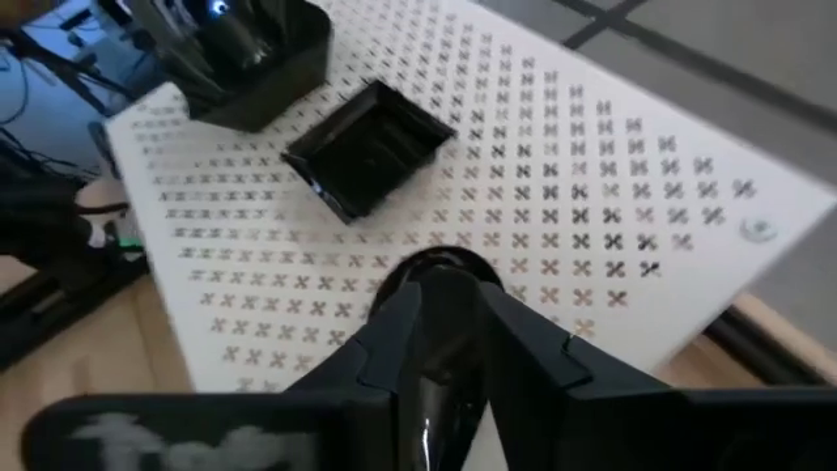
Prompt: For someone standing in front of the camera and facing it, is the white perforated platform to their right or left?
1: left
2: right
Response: 1

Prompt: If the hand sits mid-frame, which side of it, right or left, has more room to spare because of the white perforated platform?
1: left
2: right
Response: 1

